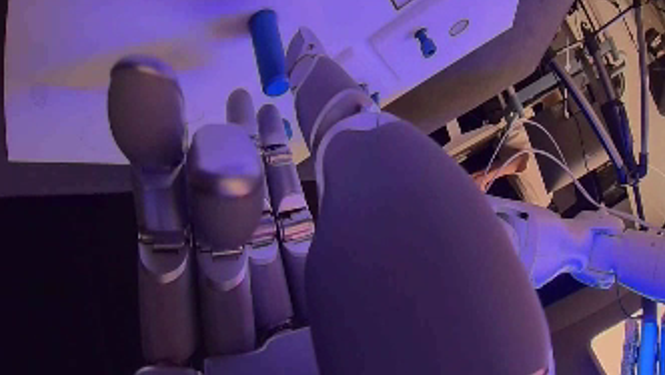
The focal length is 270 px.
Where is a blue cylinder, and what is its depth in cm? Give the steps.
Pixel: (269, 55)
Edges: (260, 10), (278, 95)
Size in the image = sqrt((278 - 260)^2 + (95 - 10)^2) = 87 px
Real size ≈ 4.3 cm
Depth = focal length * real size / size in the image = 270 * 4.3 / 87 = 13.3 cm
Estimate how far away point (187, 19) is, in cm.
12.8
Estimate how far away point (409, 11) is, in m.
0.198
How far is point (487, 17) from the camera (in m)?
0.256
